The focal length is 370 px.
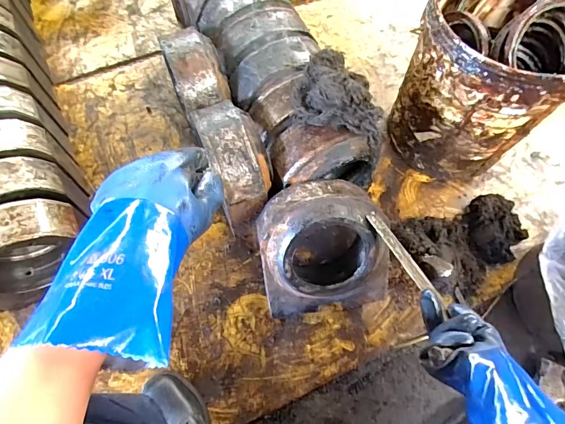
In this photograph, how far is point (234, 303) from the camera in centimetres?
78.8

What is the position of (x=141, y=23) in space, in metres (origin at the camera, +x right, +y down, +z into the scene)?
(-0.425, -0.566, 1.102)

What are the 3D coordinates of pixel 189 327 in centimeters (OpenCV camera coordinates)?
(-19.3, 23.8, 76.4)

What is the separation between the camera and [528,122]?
0.714 meters

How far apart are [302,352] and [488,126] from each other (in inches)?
21.97

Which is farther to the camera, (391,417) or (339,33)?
(339,33)

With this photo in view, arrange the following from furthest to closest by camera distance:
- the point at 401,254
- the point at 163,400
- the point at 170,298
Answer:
the point at 163,400 → the point at 401,254 → the point at 170,298

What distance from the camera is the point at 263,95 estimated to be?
73.1 centimetres

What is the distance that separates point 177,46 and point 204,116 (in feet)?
0.601

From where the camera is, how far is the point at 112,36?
3.539 ft

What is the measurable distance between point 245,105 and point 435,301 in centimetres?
50.9

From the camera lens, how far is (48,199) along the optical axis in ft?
2.207

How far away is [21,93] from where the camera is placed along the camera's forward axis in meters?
0.758

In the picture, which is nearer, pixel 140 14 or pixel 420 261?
pixel 420 261

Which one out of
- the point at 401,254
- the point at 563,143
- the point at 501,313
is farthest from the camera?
the point at 563,143

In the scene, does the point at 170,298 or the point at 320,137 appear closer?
the point at 170,298

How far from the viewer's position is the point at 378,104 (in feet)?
3.293

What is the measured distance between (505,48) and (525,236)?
1.413 ft

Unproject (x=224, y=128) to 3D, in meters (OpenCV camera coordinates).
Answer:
(-0.106, -0.151, 0.671)

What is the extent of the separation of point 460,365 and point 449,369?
1.4 centimetres

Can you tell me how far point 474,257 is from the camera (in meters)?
0.834

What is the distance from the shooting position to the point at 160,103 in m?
0.992

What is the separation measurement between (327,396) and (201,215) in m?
0.546
